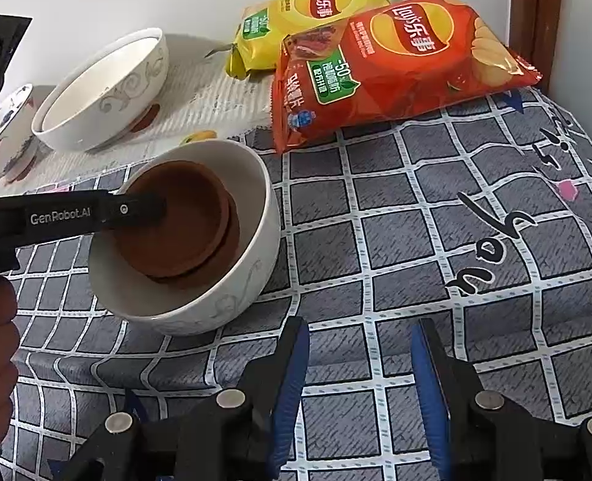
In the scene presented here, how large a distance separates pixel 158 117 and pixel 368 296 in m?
0.322

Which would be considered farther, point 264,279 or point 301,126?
point 301,126

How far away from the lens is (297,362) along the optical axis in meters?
0.095

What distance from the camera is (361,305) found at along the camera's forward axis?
0.612ft

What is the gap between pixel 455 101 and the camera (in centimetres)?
24.4

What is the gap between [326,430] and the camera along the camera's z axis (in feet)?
0.557

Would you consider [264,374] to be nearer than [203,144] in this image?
Yes

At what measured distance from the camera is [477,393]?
2.95 inches

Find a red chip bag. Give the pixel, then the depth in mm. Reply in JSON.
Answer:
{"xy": [396, 68], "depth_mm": 235}

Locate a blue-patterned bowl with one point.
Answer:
[8, 123]

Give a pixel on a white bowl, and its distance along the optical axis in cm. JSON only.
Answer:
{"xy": [231, 288], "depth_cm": 17.4}

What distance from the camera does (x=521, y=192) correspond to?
7.57 inches

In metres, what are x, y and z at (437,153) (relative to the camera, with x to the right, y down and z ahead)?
(0.098, -0.061, 0.245)

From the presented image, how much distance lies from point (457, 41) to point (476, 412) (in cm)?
25.1

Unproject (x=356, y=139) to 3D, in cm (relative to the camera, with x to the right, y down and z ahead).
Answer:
(4.5, -7.7, 27.8)

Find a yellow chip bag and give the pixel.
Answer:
(304, 25)

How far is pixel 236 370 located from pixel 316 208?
0.112 meters

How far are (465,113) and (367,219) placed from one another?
12.7 centimetres

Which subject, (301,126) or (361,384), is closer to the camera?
(361,384)

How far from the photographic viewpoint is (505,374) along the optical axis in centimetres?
15.4

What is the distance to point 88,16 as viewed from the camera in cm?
40.1
